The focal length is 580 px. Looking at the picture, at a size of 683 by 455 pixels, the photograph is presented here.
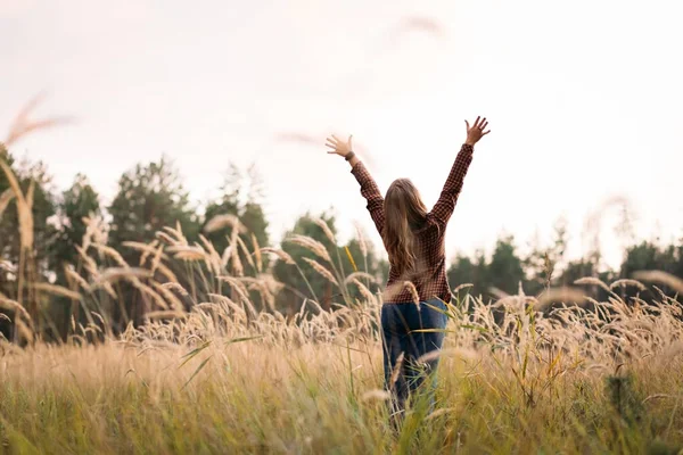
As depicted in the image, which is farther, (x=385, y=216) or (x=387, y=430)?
(x=385, y=216)

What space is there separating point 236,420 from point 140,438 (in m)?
0.52

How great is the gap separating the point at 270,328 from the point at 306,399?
179 cm

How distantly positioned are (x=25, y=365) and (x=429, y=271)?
387cm

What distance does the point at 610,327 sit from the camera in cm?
466

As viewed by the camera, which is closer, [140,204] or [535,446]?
[535,446]

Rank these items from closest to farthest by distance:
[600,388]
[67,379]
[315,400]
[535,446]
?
[535,446] → [315,400] → [600,388] → [67,379]

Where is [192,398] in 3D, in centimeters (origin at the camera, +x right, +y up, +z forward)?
(-92, -106, 362)

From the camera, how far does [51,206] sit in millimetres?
31938

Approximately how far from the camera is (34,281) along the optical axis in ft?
12.4

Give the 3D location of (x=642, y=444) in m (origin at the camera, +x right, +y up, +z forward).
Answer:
(1.36, -0.98, 2.64)

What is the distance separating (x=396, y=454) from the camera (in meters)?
2.58

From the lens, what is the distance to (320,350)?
15.3 ft

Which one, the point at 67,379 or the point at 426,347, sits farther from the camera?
the point at 67,379

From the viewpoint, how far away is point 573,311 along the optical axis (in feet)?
19.2

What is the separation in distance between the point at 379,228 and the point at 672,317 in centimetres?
310

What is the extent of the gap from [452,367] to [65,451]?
2735 millimetres

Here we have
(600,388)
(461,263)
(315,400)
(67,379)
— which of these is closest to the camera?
(315,400)

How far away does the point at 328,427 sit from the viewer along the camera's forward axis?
2607mm

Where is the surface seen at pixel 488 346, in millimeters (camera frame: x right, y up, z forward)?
(936, -755, 3701)

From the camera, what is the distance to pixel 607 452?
2701 millimetres

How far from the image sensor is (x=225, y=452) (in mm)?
2668

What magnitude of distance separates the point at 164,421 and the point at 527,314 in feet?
7.23
